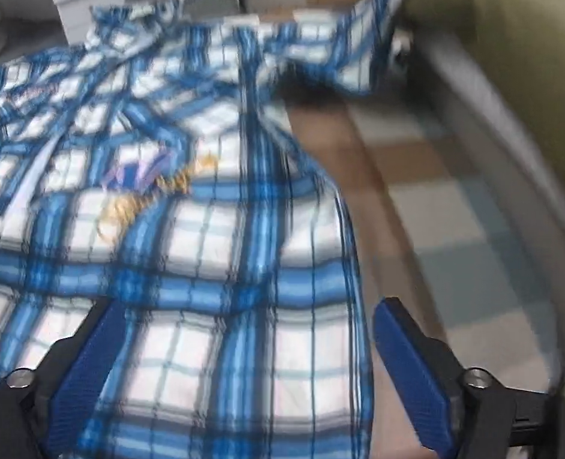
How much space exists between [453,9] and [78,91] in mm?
451

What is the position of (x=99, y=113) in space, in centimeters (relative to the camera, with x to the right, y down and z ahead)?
(-20.9, -13.1, 37.0)

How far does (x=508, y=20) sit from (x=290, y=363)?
0.753 feet

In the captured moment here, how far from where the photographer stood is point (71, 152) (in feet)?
1.067

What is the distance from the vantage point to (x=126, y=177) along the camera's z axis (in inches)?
11.56

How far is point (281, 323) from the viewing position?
196mm

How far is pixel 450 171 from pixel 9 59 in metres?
1.911

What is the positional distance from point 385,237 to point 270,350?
114mm

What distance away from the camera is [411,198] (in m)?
0.273

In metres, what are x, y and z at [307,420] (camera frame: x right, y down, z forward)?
(0.014, 0.092, 0.160)

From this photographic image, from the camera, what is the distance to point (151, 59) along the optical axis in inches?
17.54

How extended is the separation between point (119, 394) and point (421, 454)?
16.5 cm

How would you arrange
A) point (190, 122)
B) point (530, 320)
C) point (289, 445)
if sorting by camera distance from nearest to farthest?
point (289, 445)
point (530, 320)
point (190, 122)

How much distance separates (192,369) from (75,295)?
96mm

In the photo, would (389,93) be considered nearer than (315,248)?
No

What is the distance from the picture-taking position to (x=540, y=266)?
215 millimetres

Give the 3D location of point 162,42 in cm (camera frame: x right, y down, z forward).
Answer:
(-17.5, -27.7, 47.6)

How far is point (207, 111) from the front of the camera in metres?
0.355

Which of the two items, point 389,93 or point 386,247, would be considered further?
point 389,93

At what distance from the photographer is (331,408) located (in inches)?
6.35

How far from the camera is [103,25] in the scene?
0.508m

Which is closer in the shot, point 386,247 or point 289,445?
point 289,445

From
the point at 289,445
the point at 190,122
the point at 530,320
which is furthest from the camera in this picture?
the point at 190,122
